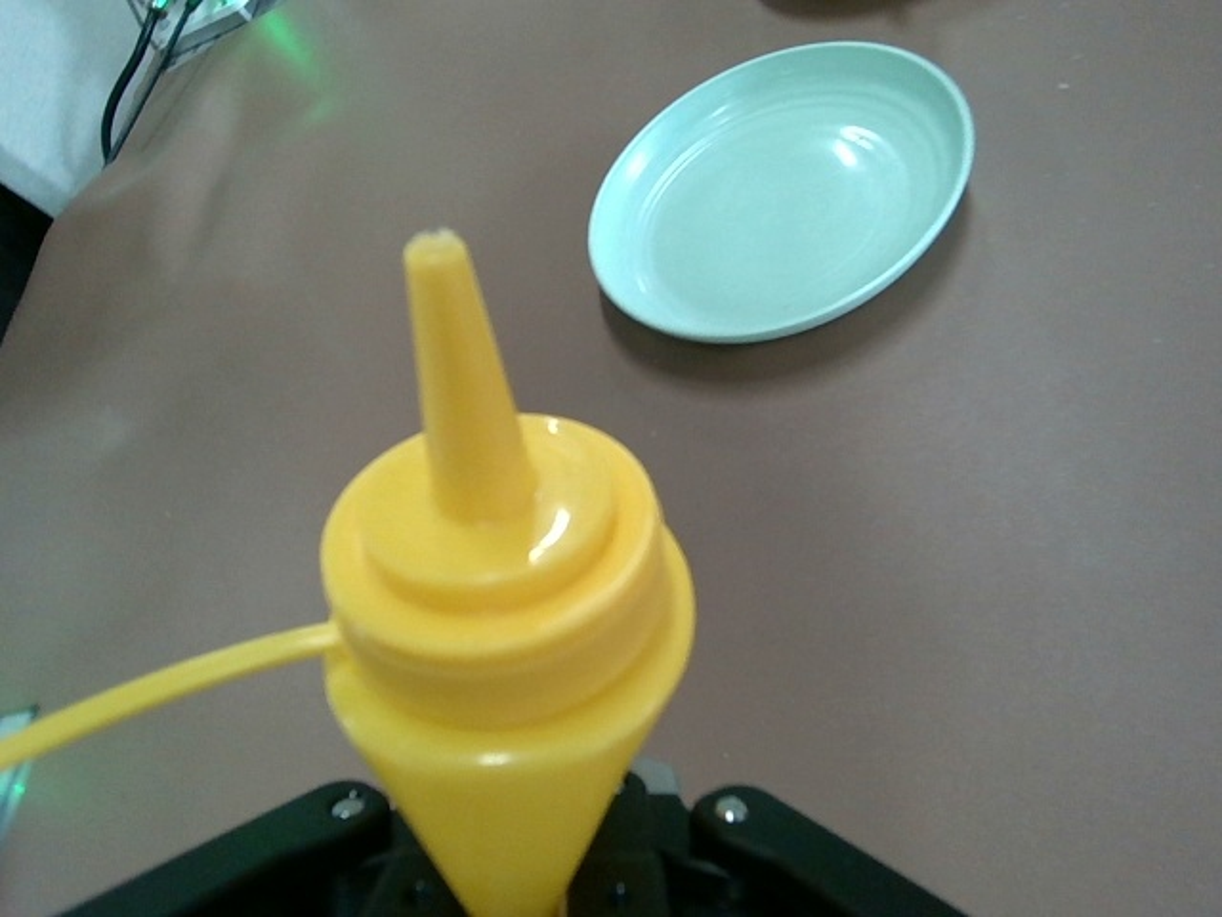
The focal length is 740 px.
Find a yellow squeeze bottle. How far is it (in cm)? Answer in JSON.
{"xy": [503, 631], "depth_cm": 8.2}
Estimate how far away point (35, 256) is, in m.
0.908
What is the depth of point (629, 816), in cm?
10.9
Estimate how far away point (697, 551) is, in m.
0.330
